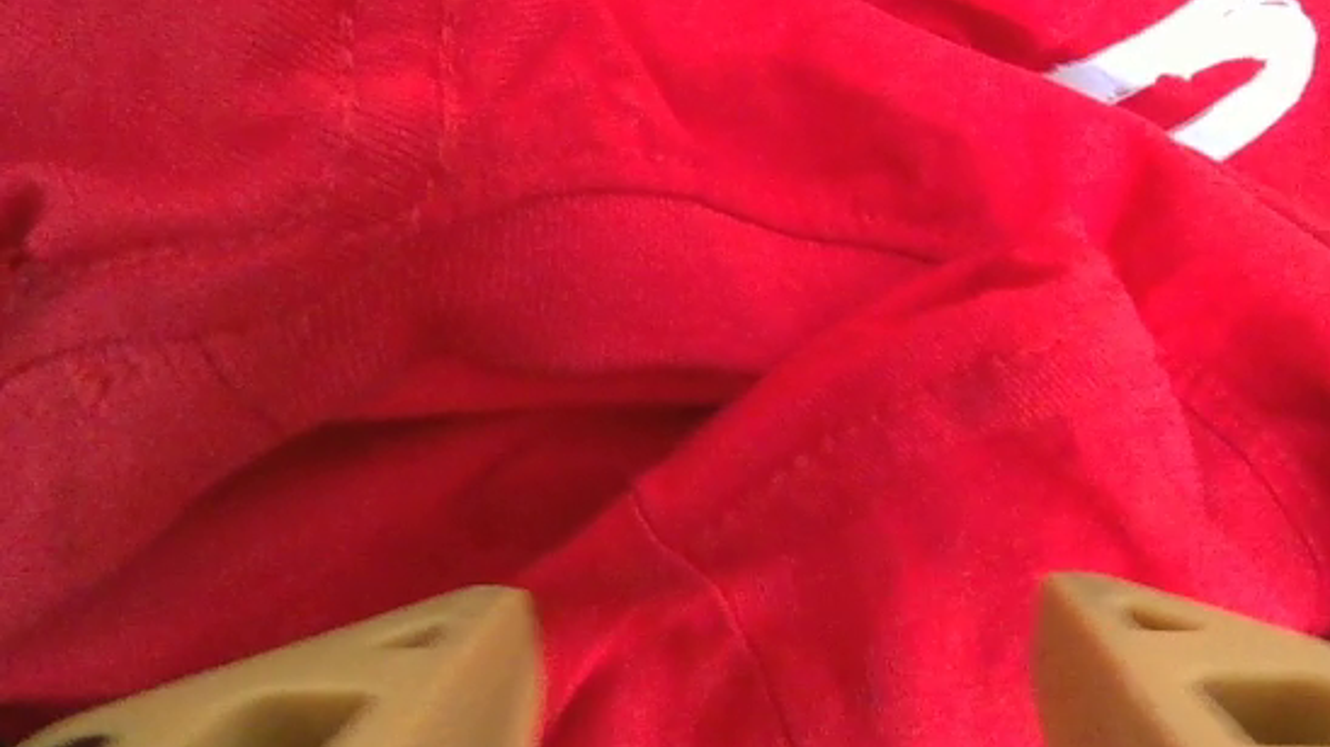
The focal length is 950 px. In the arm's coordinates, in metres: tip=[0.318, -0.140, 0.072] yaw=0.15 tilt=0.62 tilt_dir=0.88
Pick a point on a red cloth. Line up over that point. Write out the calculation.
Red cloth: pixel (564, 173)
Where the gripper would land: (682, 548)
Gap right in the image ≈ -0.014 m
Gap up in the image ≈ 0.045 m
Image right, in the arm's axes = (cos(yaw), sin(yaw)) = (cos(0.15), sin(0.15)) = (0.989, 0.149)
Image up, in the arm's axes = (-sin(yaw), cos(yaw)) = (-0.149, 0.989)
Move = gap right × image right + gap up × image up = -0.014 × (0.989, 0.149) + 0.045 × (-0.149, 0.989) = (-0.021, 0.042) m
Goal = tip + move = (0.318, -0.140) + (-0.021, 0.042) = (0.297, -0.098) m
Length of the move = √((-0.021)² + 0.042²) = 0.047 m
Lined up before moving (within 0.02 m)? 0.047 ≥ 0.02, so no
